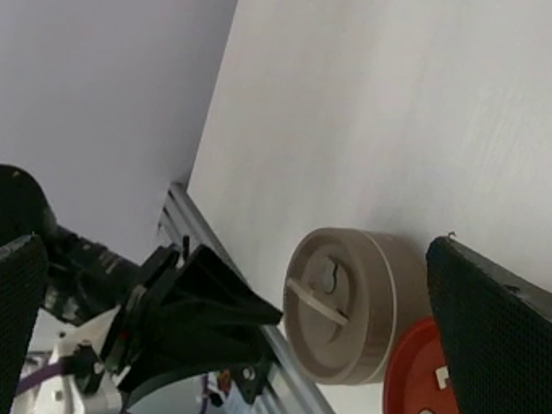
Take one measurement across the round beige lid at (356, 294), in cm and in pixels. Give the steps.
True span ~ 10.8 cm
Opposite edges: (356, 230), (356, 384)
Span in the image = 384 - 230 = 154 px
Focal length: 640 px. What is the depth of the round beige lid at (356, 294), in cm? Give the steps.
Distance from the camera = focal length * true span / span in the image = 640 * 10.8 / 154 = 44.9 cm
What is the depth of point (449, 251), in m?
0.14
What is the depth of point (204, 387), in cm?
76.8
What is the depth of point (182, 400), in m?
0.84
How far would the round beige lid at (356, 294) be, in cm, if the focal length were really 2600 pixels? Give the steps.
Distance from the camera = focal length * true span / span in the image = 2600 * 10.8 / 154 = 182.3 cm
